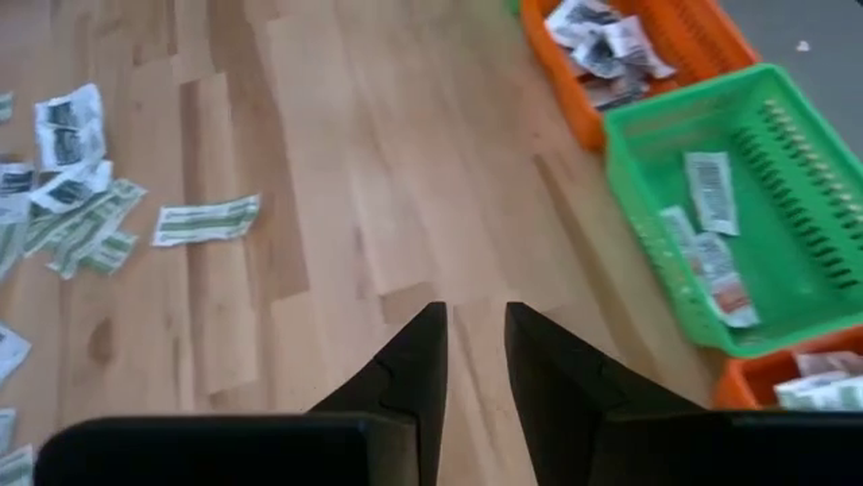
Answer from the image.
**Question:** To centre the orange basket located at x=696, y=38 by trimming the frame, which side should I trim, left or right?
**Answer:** left

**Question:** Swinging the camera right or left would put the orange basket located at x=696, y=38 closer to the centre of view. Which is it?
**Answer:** right

